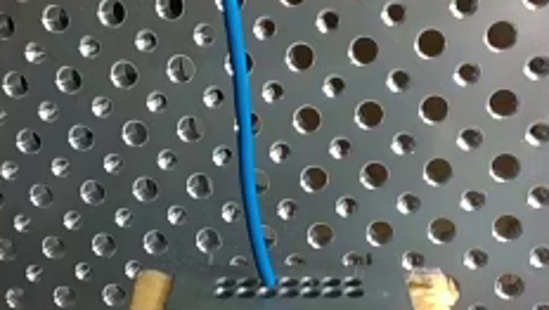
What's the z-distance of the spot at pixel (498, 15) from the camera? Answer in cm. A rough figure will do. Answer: The depth is 21 centimetres.
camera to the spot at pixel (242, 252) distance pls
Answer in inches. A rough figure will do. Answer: 10 inches from the camera.
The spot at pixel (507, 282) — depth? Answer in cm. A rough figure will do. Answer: I'd say 24 centimetres.
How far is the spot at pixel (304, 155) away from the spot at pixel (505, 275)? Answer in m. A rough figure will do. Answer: My estimate is 0.08 metres.
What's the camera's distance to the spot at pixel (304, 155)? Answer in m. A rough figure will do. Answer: I'd estimate 0.23 metres.
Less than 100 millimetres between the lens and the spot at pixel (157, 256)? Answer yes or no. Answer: no
